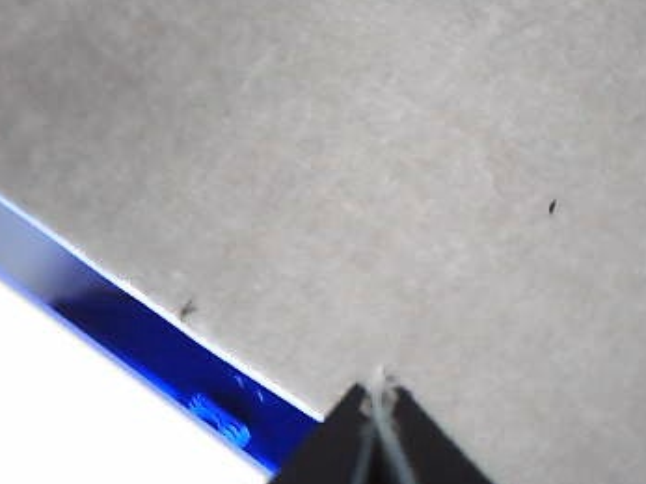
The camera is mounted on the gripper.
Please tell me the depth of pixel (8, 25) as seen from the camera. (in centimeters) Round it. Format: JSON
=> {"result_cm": 40}
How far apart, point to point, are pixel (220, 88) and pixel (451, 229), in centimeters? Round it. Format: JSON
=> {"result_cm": 12}
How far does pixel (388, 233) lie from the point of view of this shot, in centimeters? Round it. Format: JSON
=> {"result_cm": 35}
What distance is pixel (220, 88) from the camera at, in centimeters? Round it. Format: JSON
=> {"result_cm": 38}
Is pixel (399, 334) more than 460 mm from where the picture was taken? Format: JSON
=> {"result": false}
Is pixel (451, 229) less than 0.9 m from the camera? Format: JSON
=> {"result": true}
